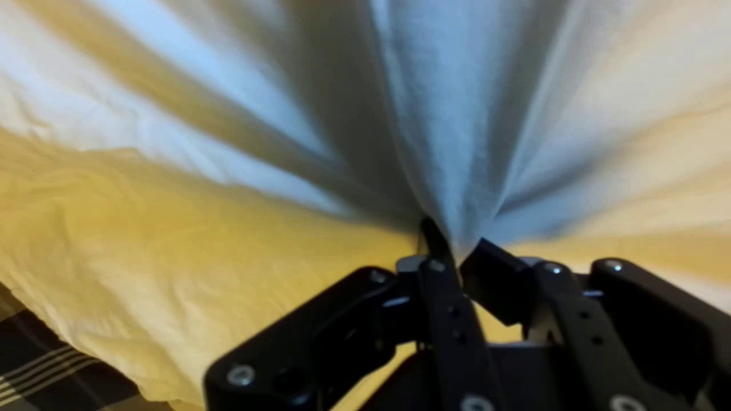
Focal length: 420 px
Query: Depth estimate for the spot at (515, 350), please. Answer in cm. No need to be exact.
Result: 9cm.
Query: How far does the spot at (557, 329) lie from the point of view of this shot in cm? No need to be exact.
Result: 9cm.
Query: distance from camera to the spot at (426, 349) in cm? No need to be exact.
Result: 9cm.
